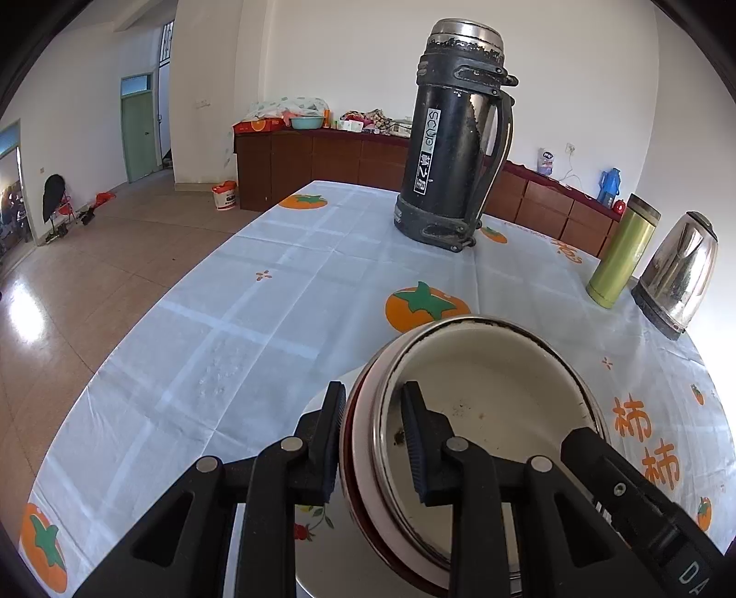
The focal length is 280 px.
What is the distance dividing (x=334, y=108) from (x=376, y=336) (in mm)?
2524

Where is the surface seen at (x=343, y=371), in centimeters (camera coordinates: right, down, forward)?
(-2.1, 4.1, 21.1)

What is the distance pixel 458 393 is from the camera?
0.423 ft

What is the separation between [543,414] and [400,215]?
13.22 inches

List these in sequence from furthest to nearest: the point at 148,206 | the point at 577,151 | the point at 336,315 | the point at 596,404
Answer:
the point at 148,206
the point at 577,151
the point at 336,315
the point at 596,404

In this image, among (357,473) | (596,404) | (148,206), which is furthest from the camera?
(148,206)

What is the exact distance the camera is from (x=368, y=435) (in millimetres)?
79

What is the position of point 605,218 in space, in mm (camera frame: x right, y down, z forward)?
(1781, -754, 1499)

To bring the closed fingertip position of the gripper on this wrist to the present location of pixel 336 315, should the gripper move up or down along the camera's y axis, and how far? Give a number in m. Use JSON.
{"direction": "up", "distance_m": 0.037}

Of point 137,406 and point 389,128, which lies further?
point 389,128

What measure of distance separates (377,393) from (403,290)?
8.54 inches

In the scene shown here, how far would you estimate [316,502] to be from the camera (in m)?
0.064

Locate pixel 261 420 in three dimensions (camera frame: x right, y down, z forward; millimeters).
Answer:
(-75, 70, 173)

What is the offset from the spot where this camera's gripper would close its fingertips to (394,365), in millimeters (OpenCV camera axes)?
(8, -18, -33)

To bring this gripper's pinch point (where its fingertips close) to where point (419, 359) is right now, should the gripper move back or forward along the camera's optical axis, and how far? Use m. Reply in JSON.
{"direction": "back", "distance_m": 0.022}

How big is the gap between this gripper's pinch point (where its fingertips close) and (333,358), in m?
0.094

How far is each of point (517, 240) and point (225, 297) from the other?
1.555 ft

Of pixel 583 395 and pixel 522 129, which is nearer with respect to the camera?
pixel 583 395

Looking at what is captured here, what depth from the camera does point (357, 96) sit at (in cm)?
184.5

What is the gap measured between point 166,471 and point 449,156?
41.7 cm

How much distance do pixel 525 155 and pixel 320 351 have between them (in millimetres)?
2404

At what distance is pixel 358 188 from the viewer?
0.547 metres

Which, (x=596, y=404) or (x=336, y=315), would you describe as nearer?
(x=596, y=404)

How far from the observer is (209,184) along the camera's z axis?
2.682 m

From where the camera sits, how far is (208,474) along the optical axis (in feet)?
0.197

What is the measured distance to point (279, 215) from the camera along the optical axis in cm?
41.2

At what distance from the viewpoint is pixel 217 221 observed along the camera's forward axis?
7.201 ft
